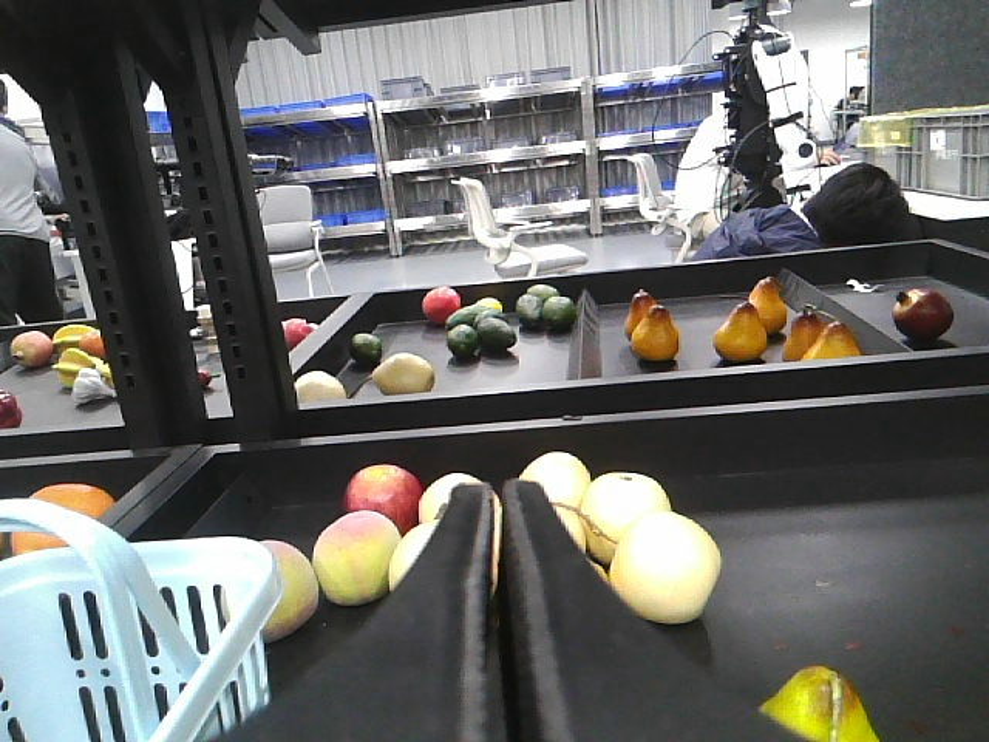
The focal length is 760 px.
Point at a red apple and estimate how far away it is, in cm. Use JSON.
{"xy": [921, 309], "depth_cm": 111.0}
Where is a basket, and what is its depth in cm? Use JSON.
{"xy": [132, 642], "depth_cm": 31.1}
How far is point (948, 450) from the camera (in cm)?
78.7
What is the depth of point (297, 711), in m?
0.061
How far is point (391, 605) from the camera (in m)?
0.080
